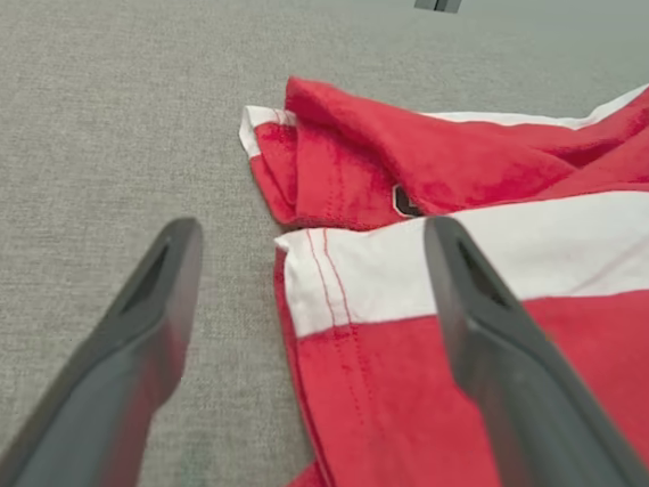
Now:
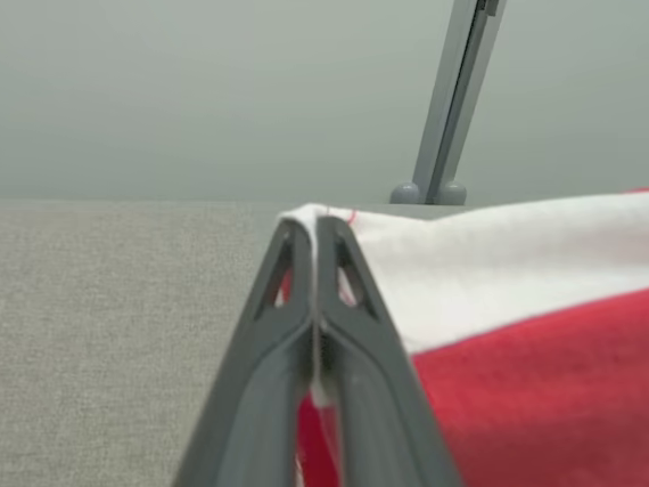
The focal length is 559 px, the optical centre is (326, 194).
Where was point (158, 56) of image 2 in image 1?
out of view
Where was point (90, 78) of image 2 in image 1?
out of view
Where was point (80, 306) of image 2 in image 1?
[46, 22]
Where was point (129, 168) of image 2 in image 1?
out of view
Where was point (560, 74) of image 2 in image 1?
out of view
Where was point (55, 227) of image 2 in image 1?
out of view
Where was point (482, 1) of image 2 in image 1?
out of view
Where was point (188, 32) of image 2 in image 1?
out of view
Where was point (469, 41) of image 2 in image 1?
out of view
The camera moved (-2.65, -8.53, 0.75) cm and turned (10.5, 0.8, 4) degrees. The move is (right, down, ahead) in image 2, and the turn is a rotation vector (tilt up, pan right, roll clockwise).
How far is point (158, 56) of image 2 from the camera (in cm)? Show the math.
Same point in image 1: out of view, so can't triangulate
Depth: about 60.7 cm
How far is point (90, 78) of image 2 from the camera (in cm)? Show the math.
Same point in image 1: out of view, so can't triangulate
Depth: about 60.3 cm
